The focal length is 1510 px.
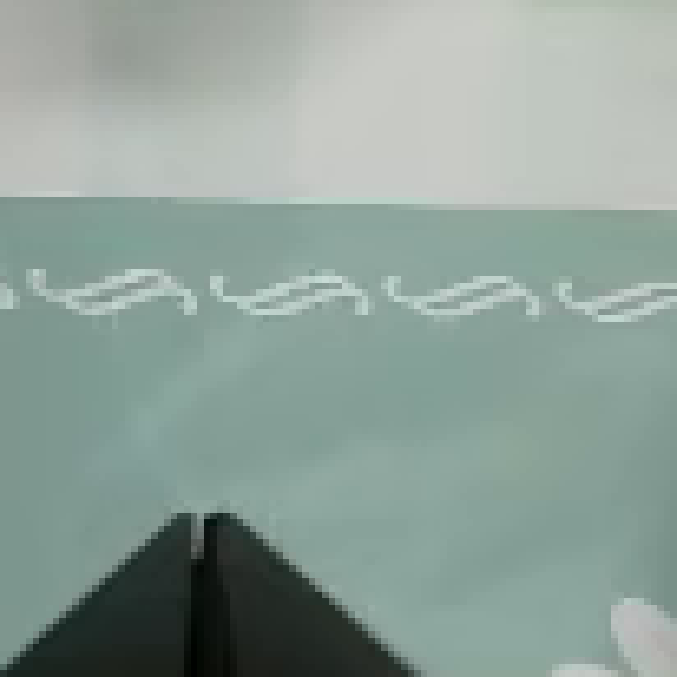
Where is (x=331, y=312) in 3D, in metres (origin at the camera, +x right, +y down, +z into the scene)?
(-0.002, -0.006, 0.327)

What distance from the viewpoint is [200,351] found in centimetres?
32.4

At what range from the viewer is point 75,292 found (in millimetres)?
313

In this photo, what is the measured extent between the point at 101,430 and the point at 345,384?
0.178 feet

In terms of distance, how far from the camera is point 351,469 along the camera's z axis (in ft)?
1.122

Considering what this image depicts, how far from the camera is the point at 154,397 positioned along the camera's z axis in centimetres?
32.6

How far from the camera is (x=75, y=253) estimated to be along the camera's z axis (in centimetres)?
31.0

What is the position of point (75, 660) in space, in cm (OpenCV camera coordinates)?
(-2.5, 3.1, 14.6)

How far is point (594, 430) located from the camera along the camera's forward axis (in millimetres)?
348

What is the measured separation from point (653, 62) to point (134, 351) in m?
0.125

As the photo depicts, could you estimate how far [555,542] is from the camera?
0.356m

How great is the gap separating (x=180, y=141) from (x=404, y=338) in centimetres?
6.7

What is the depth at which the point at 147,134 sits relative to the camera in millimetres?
304

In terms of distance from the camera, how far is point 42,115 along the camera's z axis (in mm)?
298

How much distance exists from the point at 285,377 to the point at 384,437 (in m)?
0.027

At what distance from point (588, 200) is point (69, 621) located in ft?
0.655

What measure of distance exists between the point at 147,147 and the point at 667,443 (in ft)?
0.450

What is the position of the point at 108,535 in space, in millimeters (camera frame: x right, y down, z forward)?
(-51, 44, 335)
